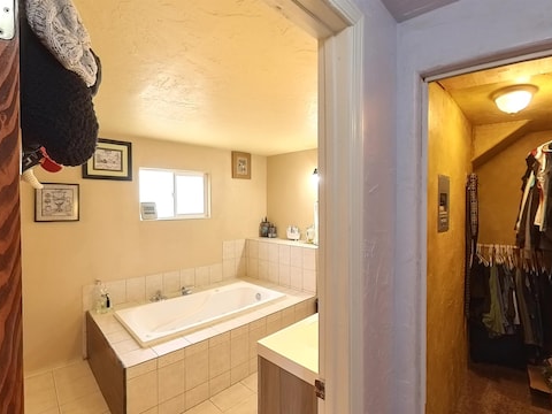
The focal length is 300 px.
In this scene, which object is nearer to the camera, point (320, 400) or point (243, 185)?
point (320, 400)

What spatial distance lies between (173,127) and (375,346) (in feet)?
8.48

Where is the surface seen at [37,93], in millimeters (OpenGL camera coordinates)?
(-349, 168, -479)

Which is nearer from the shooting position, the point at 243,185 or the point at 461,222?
the point at 461,222

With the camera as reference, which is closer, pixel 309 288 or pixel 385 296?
pixel 385 296

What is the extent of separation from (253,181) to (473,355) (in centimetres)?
324

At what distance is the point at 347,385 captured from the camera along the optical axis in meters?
0.85

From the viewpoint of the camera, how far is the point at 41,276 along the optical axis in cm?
282

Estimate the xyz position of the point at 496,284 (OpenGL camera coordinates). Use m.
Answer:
(1.81, -0.63, -2.27)

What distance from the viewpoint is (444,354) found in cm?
157

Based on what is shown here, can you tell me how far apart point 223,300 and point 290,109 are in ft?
7.76

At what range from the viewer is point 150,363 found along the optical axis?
84.5 inches

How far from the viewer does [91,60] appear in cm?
55

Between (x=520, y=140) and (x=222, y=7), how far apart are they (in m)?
2.78

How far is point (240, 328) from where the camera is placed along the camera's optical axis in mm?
2660

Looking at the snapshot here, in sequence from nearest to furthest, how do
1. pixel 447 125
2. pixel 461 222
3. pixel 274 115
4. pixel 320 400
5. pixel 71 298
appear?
pixel 320 400
pixel 447 125
pixel 461 222
pixel 274 115
pixel 71 298

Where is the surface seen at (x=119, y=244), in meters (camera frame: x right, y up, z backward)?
(-1.58, -0.38, -3.21)

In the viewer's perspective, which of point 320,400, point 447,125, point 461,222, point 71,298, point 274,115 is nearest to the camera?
point 320,400

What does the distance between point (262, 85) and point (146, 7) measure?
795 millimetres

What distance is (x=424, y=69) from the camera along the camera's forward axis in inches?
38.8

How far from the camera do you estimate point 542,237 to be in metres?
1.87

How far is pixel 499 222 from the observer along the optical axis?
8.53 feet

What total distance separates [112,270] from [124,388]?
141cm
